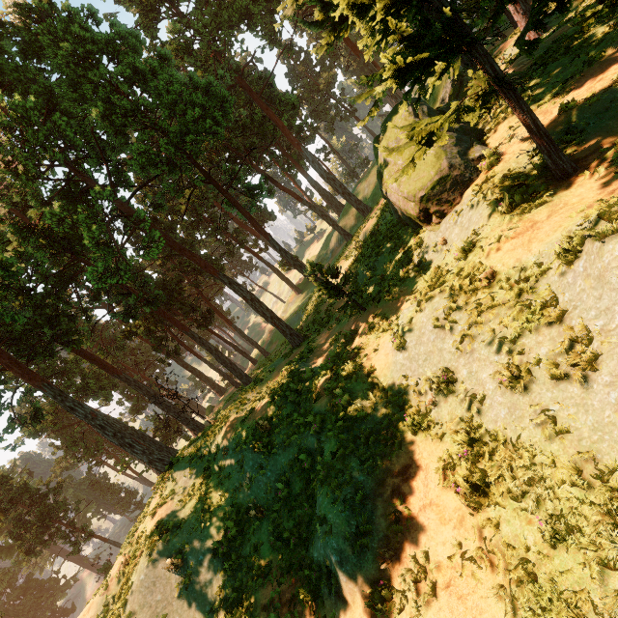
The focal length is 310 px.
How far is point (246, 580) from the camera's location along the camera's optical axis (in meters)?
10.5

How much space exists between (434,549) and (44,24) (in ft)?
84.5

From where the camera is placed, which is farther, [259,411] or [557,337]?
[259,411]

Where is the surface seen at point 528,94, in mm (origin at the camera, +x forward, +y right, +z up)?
(10516, 7476, 7312)

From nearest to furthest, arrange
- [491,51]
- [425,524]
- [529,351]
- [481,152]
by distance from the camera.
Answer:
1. [529,351]
2. [425,524]
3. [481,152]
4. [491,51]

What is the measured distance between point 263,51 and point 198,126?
97.0ft

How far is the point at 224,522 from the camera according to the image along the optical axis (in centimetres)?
1252

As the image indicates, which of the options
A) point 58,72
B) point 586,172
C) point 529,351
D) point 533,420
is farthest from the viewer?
point 58,72

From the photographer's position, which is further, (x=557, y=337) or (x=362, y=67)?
(x=362, y=67)

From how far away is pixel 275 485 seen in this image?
11.9 meters

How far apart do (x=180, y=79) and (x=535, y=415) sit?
73.7 ft

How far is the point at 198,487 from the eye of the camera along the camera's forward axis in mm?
14766

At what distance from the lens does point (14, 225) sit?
17.8 metres

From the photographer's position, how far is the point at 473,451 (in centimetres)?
612

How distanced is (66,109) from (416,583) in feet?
90.7

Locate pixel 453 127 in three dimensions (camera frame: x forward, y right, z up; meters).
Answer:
(11.70, 5.47, 6.86)

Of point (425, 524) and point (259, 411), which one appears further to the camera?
point (259, 411)

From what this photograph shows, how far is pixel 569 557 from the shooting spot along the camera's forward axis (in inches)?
165

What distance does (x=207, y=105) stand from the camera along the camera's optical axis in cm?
1633

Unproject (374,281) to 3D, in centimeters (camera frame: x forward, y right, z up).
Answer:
(1577, 333, 140)

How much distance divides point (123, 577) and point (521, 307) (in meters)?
18.8

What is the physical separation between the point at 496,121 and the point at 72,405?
23109 mm

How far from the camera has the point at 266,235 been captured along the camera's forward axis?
21.1 m
